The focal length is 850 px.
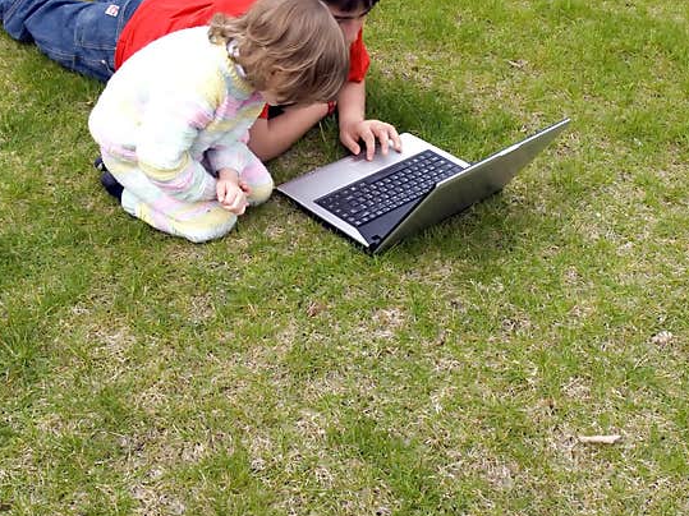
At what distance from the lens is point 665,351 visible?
2695 mm

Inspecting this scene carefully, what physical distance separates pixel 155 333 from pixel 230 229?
525 millimetres

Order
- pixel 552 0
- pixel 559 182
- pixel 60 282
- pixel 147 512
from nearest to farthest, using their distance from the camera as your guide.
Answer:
pixel 147 512 → pixel 60 282 → pixel 559 182 → pixel 552 0

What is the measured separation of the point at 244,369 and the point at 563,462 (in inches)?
37.4

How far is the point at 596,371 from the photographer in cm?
262

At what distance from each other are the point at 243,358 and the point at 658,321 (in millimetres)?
1362

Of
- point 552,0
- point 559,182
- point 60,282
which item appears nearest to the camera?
point 60,282

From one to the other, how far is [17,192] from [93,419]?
1.15m

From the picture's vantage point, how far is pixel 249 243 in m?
2.98

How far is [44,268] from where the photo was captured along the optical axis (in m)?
2.84

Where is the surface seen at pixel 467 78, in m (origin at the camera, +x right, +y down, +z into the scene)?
(0.59, -0.86, 4.01)

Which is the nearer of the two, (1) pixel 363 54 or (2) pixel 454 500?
(2) pixel 454 500

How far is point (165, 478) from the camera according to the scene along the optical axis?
2.26 metres

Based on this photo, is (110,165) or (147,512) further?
(110,165)

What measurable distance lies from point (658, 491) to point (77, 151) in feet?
7.92

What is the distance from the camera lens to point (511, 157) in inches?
111

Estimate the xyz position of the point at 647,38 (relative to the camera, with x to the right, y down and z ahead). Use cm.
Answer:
(158, -114, 435)

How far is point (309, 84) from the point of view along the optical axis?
2.52 metres

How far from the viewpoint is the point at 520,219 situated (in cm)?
316

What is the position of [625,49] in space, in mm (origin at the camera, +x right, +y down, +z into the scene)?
(1443, -1073, 4287)

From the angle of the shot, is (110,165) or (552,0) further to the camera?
(552,0)

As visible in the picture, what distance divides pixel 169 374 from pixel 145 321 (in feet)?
0.78

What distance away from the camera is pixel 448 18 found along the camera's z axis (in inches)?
175
